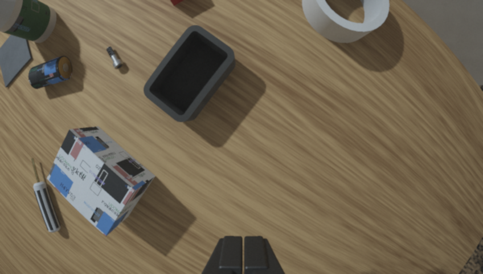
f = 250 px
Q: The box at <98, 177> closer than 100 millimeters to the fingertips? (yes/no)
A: no
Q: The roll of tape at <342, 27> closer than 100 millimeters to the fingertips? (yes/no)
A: no
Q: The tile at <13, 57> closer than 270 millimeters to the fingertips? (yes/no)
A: no
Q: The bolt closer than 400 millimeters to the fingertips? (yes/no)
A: yes
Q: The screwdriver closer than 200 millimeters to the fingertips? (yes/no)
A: no
